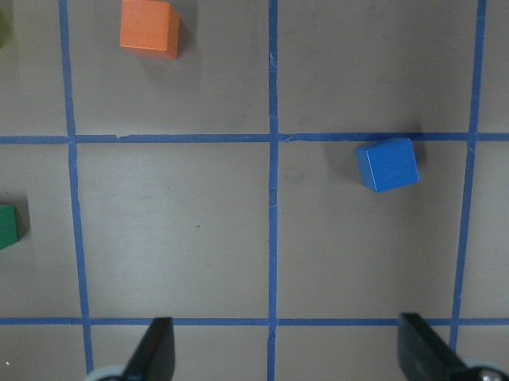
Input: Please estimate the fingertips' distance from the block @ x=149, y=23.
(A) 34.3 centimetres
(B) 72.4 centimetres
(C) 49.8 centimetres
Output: A
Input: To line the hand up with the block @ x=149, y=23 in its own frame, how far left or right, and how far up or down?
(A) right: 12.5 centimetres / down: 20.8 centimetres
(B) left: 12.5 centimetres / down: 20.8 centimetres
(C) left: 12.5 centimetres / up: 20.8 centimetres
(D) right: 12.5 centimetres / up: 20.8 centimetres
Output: C
